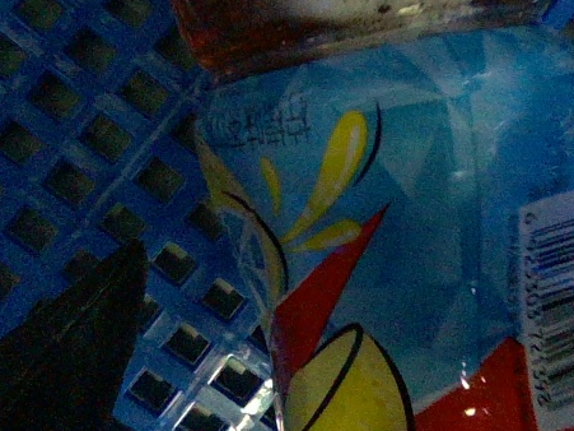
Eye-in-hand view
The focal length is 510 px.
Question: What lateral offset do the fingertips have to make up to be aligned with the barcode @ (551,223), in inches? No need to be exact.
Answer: To be in line with the barcode @ (551,223), the fingertips should slide 1 in to the right.

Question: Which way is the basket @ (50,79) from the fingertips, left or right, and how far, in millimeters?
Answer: The side offset from the fingertips to the basket @ (50,79) works out to 72 mm to the left.

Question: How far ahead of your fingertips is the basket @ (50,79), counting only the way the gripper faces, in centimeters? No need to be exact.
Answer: Depth-wise, along the approach, the basket @ (50,79) lies in front of the fingers by 4 cm.

